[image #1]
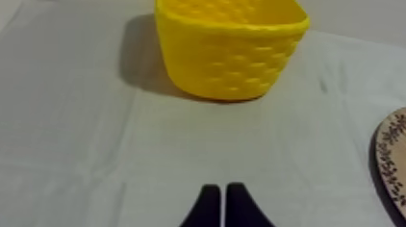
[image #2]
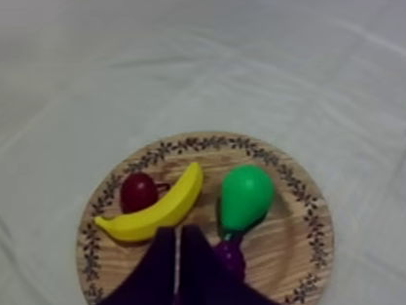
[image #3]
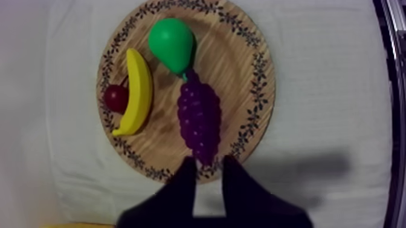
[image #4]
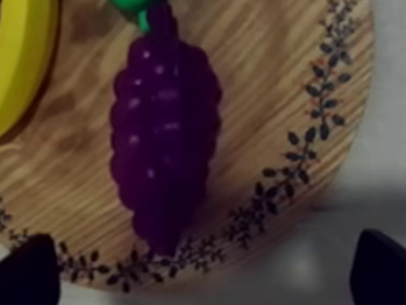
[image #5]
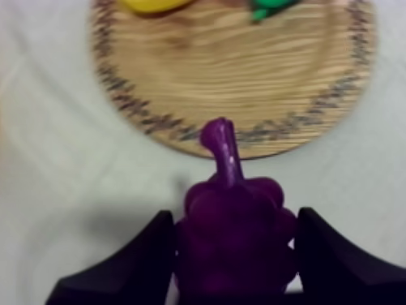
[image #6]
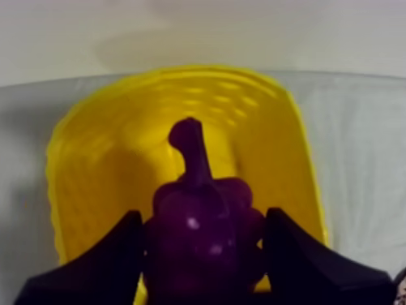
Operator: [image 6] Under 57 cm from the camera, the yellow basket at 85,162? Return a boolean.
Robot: True
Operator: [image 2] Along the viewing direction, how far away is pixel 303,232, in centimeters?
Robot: About 45.4 cm
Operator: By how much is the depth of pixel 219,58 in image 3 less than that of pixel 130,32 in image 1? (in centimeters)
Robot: 24.3 cm
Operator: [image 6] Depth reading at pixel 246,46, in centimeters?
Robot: About 30.4 cm
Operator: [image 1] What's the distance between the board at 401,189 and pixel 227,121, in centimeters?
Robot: About 22.1 cm
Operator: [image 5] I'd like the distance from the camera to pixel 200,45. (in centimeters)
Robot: About 32.2 cm
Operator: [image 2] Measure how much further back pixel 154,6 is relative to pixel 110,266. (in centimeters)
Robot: About 30.5 cm
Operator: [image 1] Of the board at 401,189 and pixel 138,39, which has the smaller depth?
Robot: The board at 401,189
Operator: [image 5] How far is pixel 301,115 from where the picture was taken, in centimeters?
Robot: About 30.0 cm
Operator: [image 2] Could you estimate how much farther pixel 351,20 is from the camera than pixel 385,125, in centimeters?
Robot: About 20.5 cm
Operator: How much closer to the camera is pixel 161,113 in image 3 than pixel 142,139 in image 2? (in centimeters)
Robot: 19.1 cm
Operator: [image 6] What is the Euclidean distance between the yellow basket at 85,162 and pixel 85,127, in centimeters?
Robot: About 3.6 cm
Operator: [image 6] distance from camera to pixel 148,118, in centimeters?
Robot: About 28.9 cm
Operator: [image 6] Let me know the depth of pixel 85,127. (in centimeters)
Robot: About 23.4 cm
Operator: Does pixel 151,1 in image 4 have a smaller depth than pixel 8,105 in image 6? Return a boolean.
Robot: True
